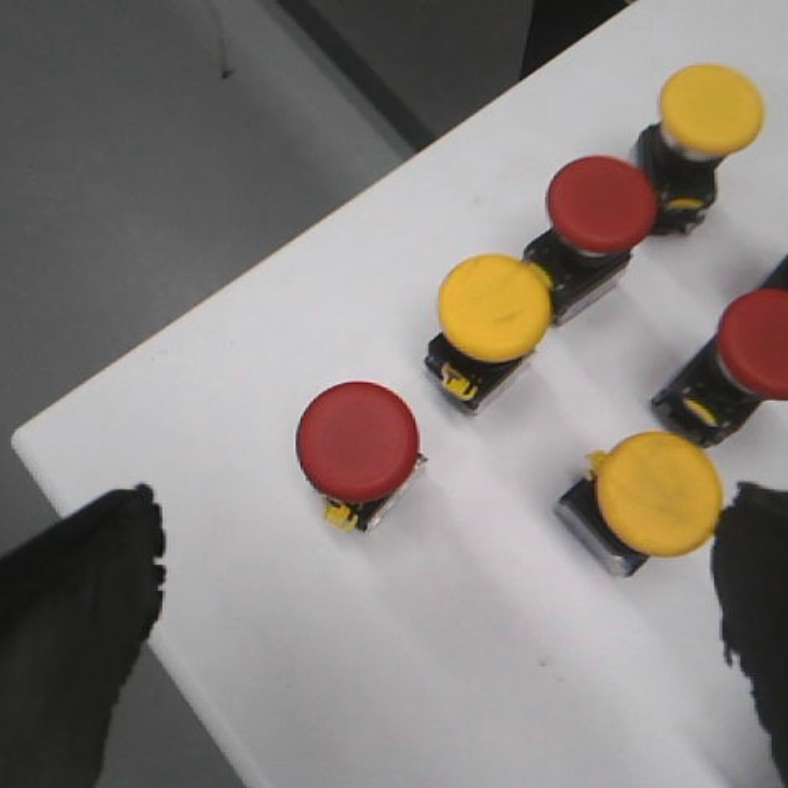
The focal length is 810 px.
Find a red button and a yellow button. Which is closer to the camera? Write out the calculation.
Red button: at (601, 204), depth ≈ 27.9 cm
Yellow button: at (660, 493), depth ≈ 24.8 cm
Compare the depths: 24.8 < 27.9
Closer: yellow button
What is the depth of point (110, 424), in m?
0.325
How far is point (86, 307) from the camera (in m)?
1.112
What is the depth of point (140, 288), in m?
1.124
